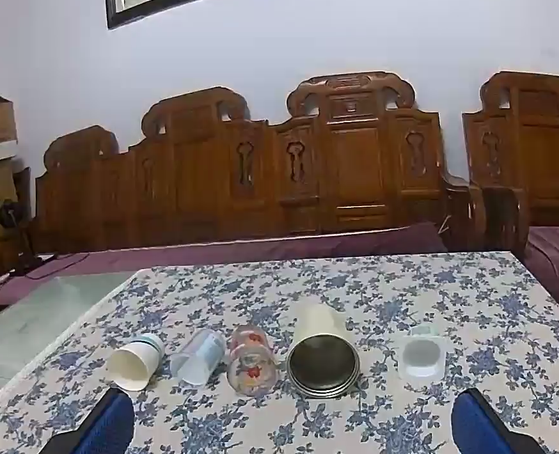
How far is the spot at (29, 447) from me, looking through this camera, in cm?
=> 39.6 cm
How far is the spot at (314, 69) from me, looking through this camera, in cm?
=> 158.6 cm
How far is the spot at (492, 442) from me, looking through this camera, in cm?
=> 7.8 cm
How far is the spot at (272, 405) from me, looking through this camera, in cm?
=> 46.2 cm
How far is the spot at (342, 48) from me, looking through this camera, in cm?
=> 154.0 cm
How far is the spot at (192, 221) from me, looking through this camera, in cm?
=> 174.2 cm
